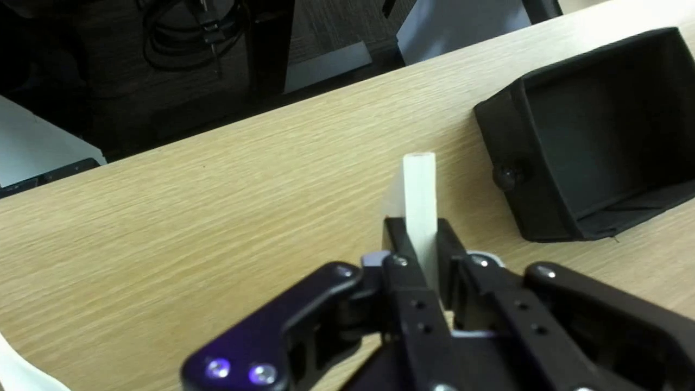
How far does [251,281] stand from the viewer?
1.017 ft

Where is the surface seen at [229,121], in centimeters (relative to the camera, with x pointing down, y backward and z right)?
(-20.7, -109.7, -32.5)

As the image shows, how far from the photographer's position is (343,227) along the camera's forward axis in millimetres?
330

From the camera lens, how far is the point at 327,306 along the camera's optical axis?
106mm

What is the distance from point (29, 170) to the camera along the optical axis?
0.610 m

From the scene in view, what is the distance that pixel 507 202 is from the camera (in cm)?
36.1

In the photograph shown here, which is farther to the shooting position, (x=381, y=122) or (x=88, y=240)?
(x=381, y=122)

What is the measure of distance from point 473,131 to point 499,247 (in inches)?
4.19

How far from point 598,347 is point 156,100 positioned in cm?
117.8

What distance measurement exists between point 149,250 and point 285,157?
12.4 cm

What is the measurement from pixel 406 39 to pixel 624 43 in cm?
90.4

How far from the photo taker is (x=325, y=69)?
1116 millimetres

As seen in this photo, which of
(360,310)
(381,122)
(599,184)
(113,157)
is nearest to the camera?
(360,310)

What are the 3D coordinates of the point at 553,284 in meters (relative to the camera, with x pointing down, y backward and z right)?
(0.025, -0.114, 0.059)

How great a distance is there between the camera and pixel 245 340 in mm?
91

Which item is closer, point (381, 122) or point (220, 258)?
point (220, 258)

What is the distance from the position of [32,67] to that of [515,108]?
33.68 inches

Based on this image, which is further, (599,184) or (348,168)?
(599,184)

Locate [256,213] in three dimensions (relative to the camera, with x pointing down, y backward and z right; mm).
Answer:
(13, -316, -73)

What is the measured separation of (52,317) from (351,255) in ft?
0.715

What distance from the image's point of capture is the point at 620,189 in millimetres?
378

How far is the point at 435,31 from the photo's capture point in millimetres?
999

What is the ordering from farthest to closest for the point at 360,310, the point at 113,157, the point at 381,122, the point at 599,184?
the point at 113,157 → the point at 599,184 → the point at 381,122 → the point at 360,310
